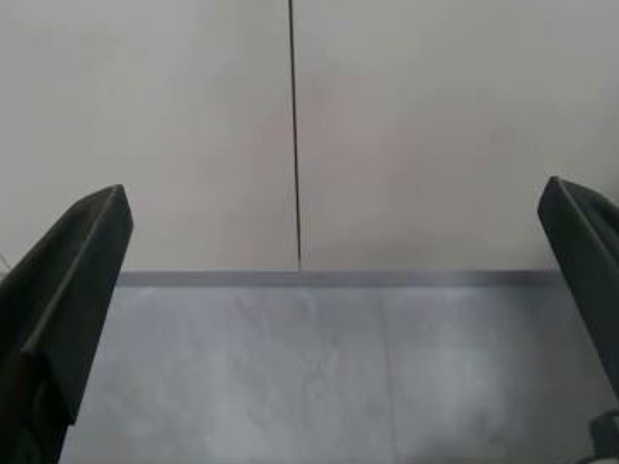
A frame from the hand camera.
The distance from the camera to the cabinet doors near (292, 65) is 20.8 inches.
Comparing how far pixel (399, 401) and pixel (503, 121) are from the camera, the farther is pixel (399, 401).
Going straight from pixel (333, 222) to the cabinet doors near (292, 65) covers 9.5 inches.
Along the camera's viewing axis, pixel (483, 444) is 30.2 inches out.
Along the camera's viewing axis, pixel (195, 321) is 35.3 inches out.
With pixel (333, 222) set to zero depth, pixel (343, 321) sits at 7.1 inches.
